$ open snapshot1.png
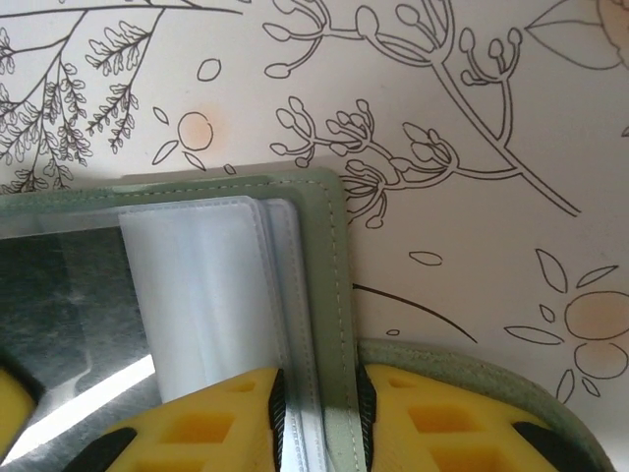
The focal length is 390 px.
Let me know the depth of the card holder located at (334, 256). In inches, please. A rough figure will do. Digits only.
3
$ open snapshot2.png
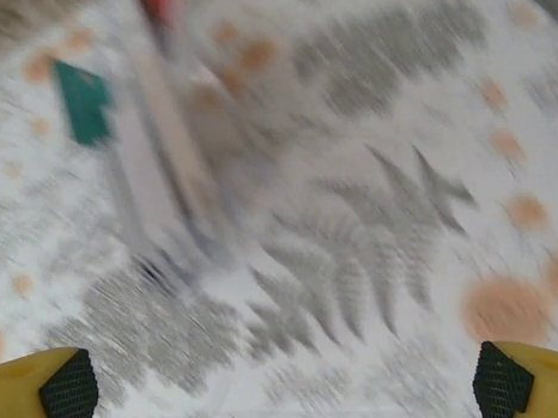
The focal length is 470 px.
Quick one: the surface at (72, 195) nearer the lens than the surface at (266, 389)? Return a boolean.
false
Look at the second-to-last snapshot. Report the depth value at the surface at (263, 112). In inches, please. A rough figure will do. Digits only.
3
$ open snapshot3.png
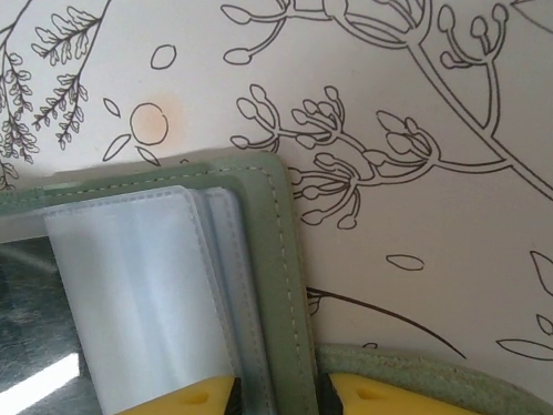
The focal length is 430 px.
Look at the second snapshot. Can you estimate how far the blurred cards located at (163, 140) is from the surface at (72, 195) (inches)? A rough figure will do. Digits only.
6
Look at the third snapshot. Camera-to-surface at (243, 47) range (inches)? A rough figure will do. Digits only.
3
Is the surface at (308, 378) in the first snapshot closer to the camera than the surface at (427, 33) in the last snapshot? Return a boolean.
false
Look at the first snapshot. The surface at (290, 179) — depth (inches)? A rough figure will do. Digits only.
3
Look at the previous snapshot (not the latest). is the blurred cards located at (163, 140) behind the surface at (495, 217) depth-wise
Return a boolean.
false
